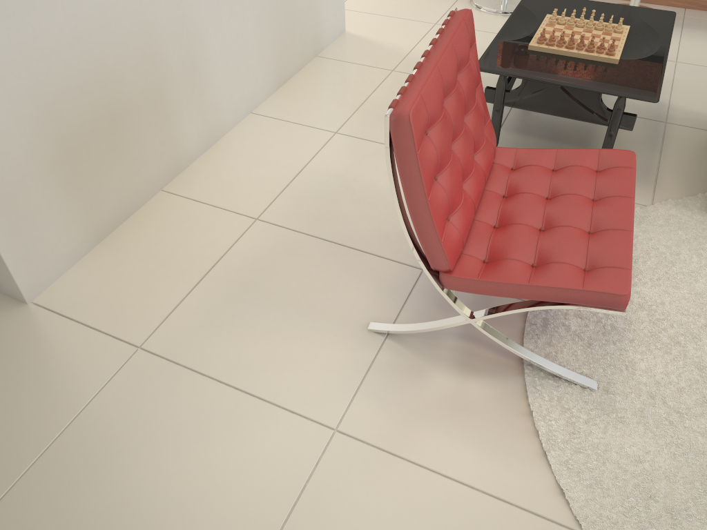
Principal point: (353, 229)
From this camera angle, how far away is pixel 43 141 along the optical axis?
6.48 ft

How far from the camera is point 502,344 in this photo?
1792mm

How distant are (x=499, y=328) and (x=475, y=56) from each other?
874 millimetres

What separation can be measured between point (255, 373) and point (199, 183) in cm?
104

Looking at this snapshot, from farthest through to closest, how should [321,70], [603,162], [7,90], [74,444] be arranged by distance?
[321,70], [603,162], [7,90], [74,444]

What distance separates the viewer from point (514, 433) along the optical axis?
5.54 feet

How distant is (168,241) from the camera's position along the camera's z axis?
233 centimetres

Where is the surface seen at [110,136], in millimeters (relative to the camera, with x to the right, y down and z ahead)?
(-890, -336, 2236)

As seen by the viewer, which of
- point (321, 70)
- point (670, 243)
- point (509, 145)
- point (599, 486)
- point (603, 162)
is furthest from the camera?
point (321, 70)

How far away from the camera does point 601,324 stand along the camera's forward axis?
76.9 inches

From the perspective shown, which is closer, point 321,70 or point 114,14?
point 114,14

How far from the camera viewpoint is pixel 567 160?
2.04 m

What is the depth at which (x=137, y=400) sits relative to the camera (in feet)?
5.89

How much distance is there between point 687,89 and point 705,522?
7.68 ft

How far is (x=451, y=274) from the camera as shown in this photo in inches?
67.0

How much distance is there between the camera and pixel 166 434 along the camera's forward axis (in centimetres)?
171

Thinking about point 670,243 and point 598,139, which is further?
point 598,139

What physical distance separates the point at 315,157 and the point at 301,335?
3.34 feet

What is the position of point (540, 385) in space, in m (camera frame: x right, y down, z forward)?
(0.55, 0.46, 1.80)

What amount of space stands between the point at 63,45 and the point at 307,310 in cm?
116

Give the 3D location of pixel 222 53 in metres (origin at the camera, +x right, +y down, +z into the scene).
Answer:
(-0.58, -0.78, 2.71)

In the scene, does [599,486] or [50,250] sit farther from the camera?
[50,250]

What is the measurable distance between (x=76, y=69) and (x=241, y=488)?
1422 millimetres
